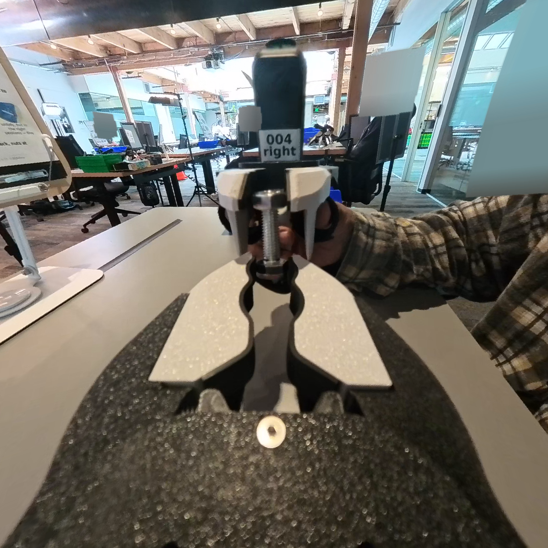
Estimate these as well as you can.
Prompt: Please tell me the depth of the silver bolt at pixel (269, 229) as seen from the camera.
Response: Approximately 11.7 cm

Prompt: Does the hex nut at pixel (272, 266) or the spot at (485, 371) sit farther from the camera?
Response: The spot at (485, 371)

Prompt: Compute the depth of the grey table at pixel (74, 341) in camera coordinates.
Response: Approximately 28.8 cm

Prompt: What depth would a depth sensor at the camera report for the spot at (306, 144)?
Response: Approximately 216.8 cm

